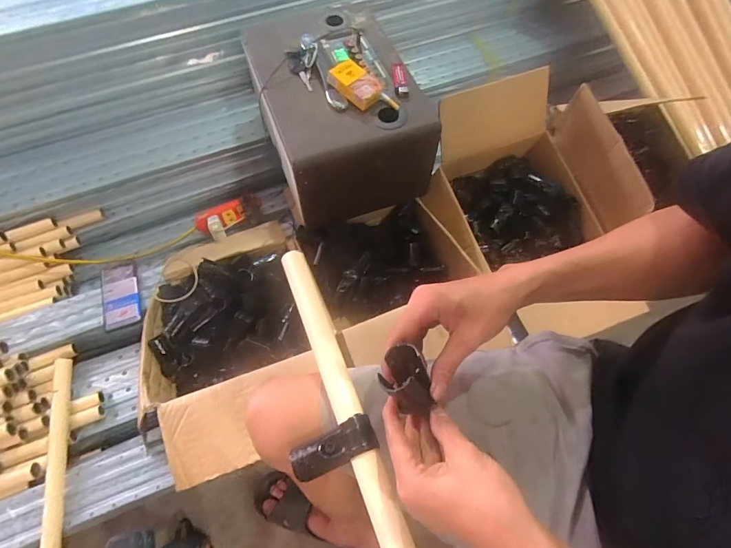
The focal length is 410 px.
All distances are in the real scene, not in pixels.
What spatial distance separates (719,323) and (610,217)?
699 millimetres

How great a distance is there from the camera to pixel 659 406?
33.1 cm

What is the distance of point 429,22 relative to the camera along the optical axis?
1.121m

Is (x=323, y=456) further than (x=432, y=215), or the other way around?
(x=432, y=215)

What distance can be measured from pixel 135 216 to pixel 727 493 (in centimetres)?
113.4

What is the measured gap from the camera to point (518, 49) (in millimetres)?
1201

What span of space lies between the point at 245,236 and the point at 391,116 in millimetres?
437

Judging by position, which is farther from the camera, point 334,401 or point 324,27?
point 324,27

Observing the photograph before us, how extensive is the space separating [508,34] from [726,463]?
1.262m

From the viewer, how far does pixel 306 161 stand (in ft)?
2.198

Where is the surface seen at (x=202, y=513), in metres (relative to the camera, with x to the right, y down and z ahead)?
(-0.324, 0.474, 0.804)

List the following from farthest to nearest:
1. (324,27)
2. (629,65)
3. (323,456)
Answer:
(629,65) > (324,27) > (323,456)

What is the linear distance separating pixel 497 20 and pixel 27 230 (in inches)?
52.88

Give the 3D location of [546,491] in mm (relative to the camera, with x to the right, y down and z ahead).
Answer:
(172, 207, 385)

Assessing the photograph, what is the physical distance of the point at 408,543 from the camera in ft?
1.113

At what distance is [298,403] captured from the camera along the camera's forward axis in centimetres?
42.3

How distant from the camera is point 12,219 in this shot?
889 millimetres

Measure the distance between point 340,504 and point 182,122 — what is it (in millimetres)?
911

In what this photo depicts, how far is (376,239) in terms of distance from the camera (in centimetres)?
87.0

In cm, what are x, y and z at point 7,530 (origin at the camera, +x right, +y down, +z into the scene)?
(-58.1, 41.7, 65.9)

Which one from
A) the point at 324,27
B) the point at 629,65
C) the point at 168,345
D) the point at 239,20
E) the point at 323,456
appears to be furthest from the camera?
the point at 629,65

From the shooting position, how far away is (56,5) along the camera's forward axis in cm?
82.0
